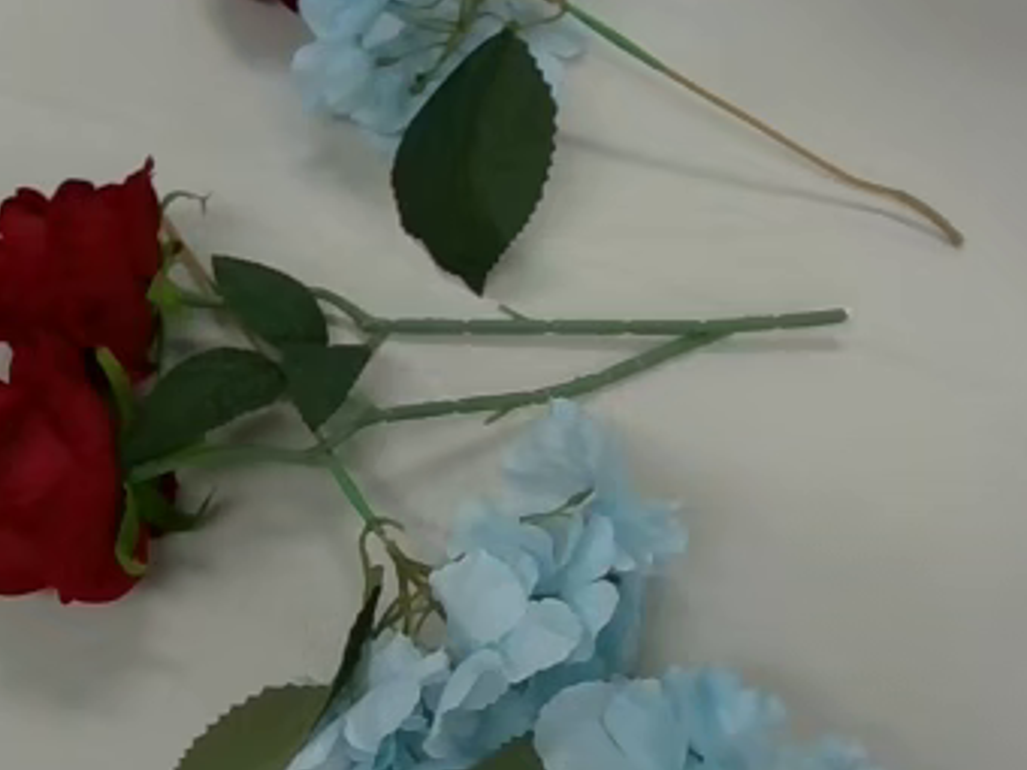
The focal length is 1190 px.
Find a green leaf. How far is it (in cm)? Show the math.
Position in the image: (475, 164)
Edge pixels: (422, 242), (536, 67)
Size in the image = √((536 - 422)² + (242 - 67)²) = 209 px
True size ≈ 8.6 cm
Depth = focal length × true size / size in the image = 1190 × 8.6 / 209 = 49.0 cm
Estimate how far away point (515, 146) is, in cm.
46.9
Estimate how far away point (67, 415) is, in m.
0.391
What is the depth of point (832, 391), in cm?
49.9
